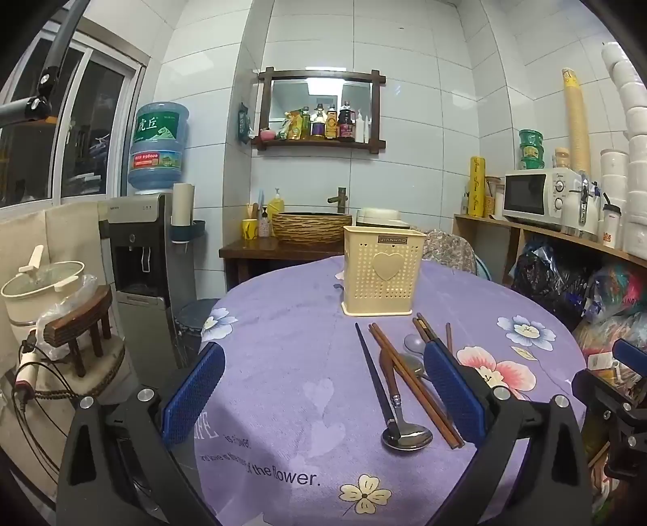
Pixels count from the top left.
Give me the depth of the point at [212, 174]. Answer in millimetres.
Roughly 993mm from the viewpoint.
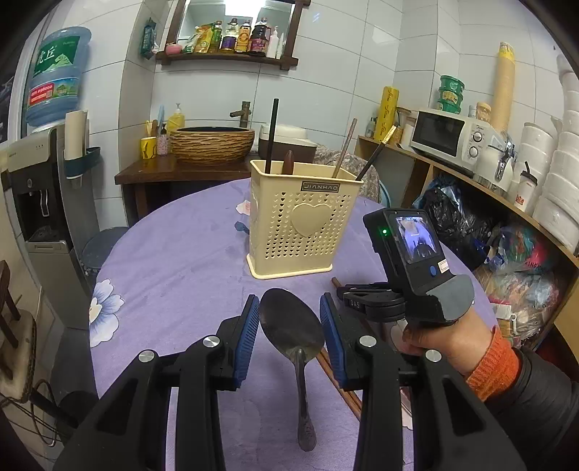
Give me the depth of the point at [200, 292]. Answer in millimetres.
Roughly 273mm from the viewpoint.
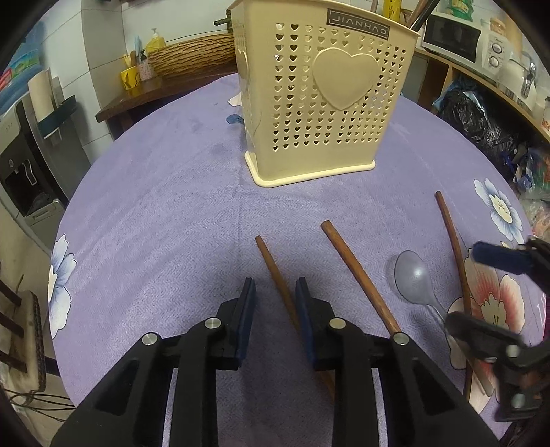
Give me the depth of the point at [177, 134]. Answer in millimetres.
Roughly 247mm from the viewpoint.
